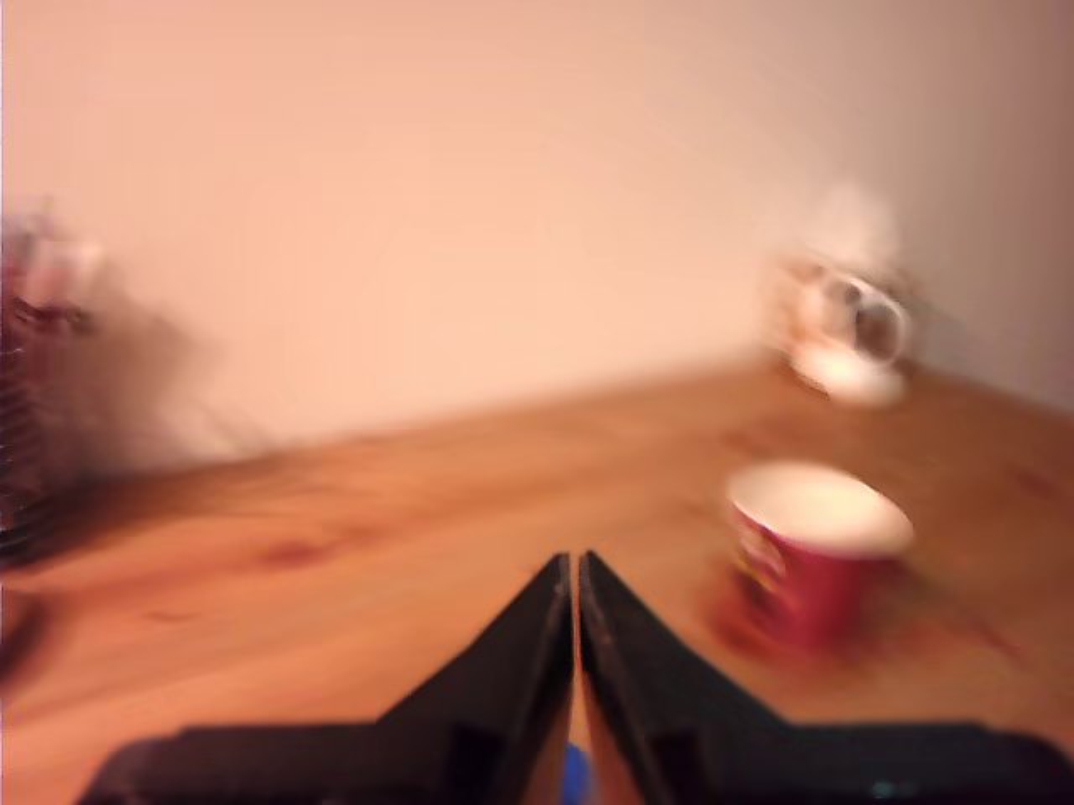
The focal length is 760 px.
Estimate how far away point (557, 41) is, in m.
0.717
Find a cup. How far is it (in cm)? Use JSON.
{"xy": [823, 544], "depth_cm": 41.5}
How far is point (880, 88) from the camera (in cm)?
85.4
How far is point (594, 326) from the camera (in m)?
0.848
